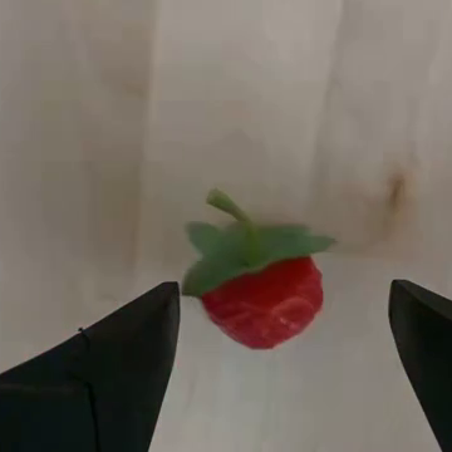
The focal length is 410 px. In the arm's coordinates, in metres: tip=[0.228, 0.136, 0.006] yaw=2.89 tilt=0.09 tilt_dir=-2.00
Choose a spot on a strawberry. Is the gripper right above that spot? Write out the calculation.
Strawberry: at (251, 278)
Where the gripper would land: (284, 297)
Gap right in the image: about -0.010 m
Gap up in the image: about 0.009 m
Image right, in the arm's axes = (cos(yaw), sin(yaw)) = (cos(2.89), sin(2.89)) = (-0.969, 0.249)
Image up, in the arm's axes = (-sin(yaw), cos(yaw)) = (-0.249, -0.969)
Move = gap right * image right + gap up * image up = -0.010 * (-0.969, 0.249) + 0.009 * (-0.249, -0.969) = (0.007, -0.011) m
Goal = tip + move = (0.228, 0.136) + (0.007, -0.011) = (0.235, 0.125) m
Distance to move = sqrt(0.007^2 + (-0.011)^2) = 0.013 m
Lined up (within 0.02 m)? 0.013 < 0.02, so yes
